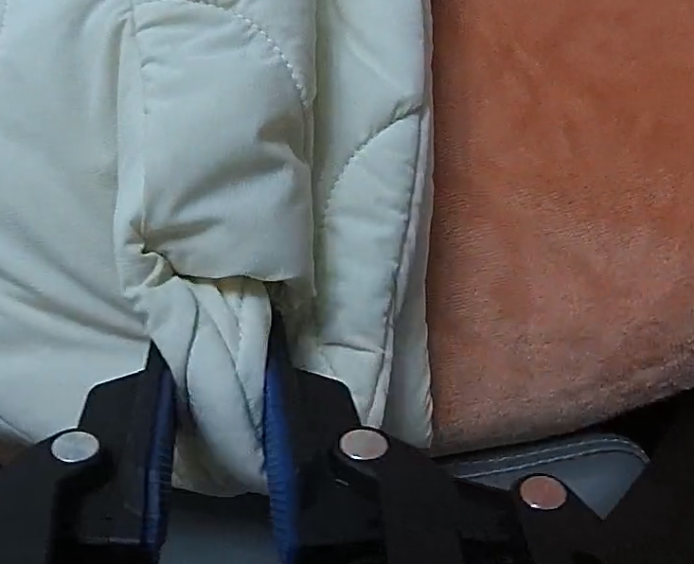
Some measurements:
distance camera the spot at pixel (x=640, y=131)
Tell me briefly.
Its depth is about 17.6 centimetres.
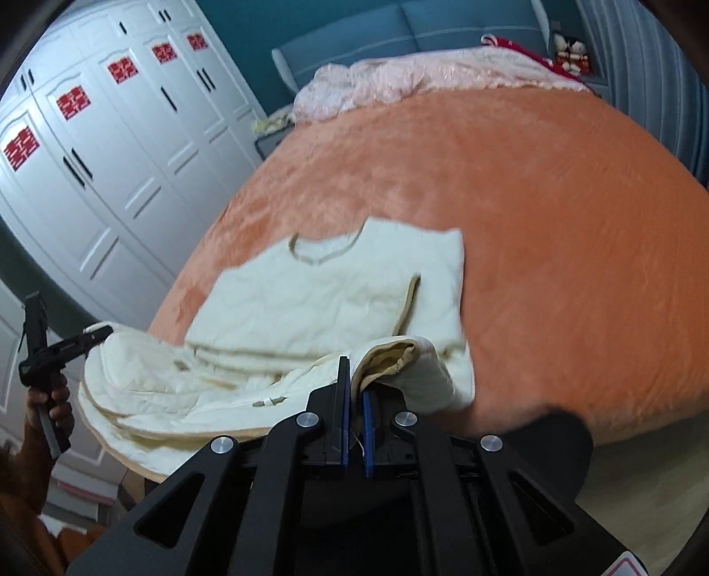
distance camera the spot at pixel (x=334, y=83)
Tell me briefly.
Its depth is about 125.3 centimetres.
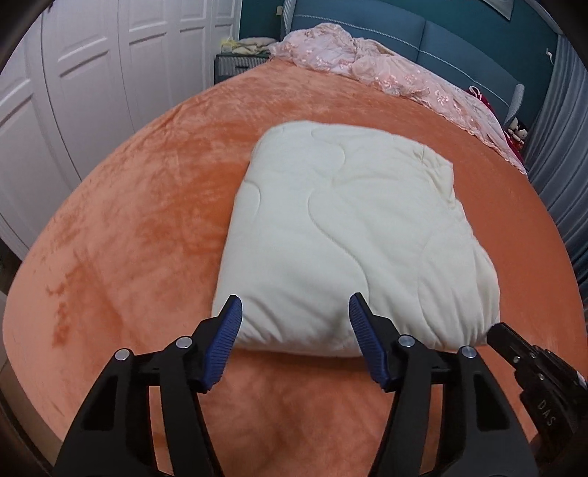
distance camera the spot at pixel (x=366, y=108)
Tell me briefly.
Its depth is about 64.6 centimetres.
